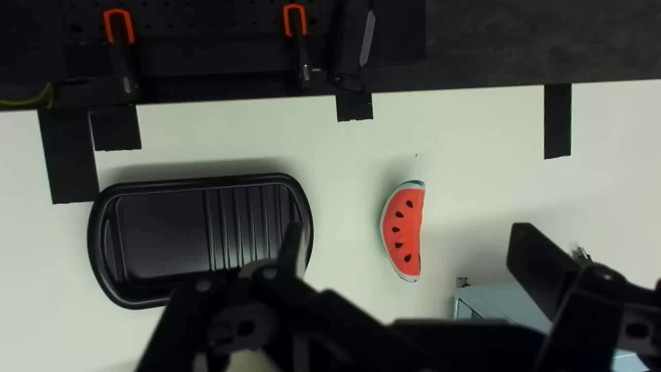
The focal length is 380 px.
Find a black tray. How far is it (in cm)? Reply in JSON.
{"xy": [175, 229], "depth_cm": 46.9}
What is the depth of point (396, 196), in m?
0.501
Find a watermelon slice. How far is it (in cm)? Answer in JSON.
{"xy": [403, 210], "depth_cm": 49.5}
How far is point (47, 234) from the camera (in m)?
0.438
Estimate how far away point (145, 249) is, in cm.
46.6
